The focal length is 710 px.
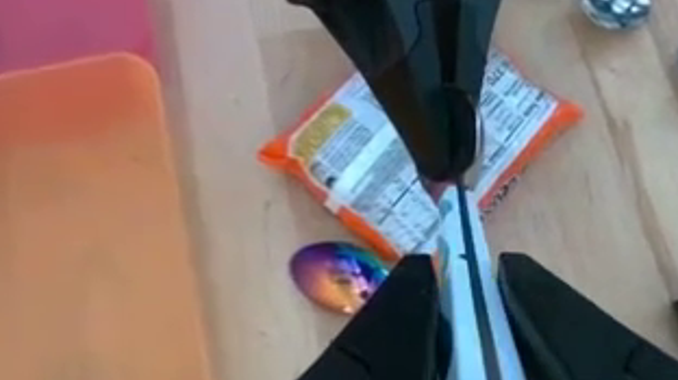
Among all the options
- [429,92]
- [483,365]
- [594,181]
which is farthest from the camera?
[594,181]

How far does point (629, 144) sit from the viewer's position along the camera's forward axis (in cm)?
39.4

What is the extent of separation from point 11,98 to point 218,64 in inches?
4.34

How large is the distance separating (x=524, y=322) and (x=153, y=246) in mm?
313

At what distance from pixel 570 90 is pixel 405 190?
13.2cm

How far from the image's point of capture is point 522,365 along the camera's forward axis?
3.15 inches

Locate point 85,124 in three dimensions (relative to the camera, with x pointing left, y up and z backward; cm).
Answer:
(13.2, 3.5, -37.8)

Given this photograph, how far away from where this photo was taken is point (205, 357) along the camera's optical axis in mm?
355

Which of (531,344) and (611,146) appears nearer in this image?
(531,344)

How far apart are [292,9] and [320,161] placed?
112mm

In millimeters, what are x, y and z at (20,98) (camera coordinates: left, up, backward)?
(150, 43, -342)

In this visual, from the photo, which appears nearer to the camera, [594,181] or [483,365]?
[483,365]

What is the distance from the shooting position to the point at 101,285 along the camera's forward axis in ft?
1.198

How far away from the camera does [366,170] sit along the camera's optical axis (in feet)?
1.148

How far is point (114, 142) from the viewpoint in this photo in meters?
0.382

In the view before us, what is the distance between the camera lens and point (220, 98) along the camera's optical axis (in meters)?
0.398

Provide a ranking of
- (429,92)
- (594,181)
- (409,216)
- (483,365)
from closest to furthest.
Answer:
1. (483,365)
2. (429,92)
3. (409,216)
4. (594,181)

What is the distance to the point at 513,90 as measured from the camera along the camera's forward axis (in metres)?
0.370

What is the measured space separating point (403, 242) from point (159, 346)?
0.426 feet

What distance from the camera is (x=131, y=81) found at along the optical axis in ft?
1.148

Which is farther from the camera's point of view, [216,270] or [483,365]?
[216,270]

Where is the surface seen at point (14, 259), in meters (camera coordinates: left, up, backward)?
(0.163, -0.035, -0.368)
